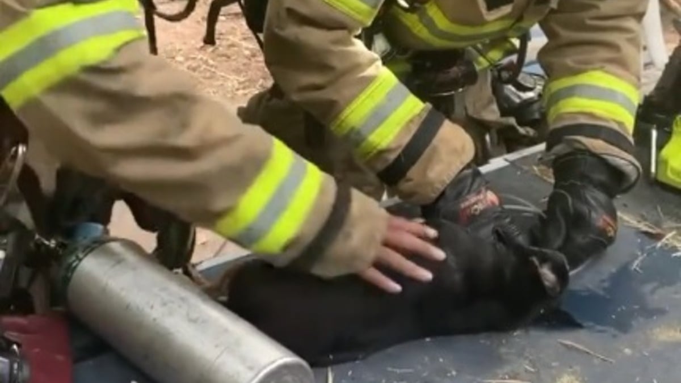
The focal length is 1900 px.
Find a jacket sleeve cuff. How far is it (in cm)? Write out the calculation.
Position in the image: (345, 236)
Endpoints: (314, 274), (375, 201)
Apparent size = √((375 - 314)² + (274 - 201)²) = 95 px
True size ≈ 14.3 cm
Depth = focal length × true size / apparent size = 1900 × 14.3 / 95 = 286.0 cm
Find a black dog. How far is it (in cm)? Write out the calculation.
Position in the image: (406, 314)
Endpoints: (229, 308), (567, 276)
Apparent size = √((567 - 229)² + (308 - 276)²) = 340 px
True size ≈ 53.6 cm
Depth = focal length × true size / apparent size = 1900 × 53.6 / 340 = 299.5 cm
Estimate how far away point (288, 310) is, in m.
2.909
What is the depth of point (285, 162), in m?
2.787
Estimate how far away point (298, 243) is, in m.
2.817
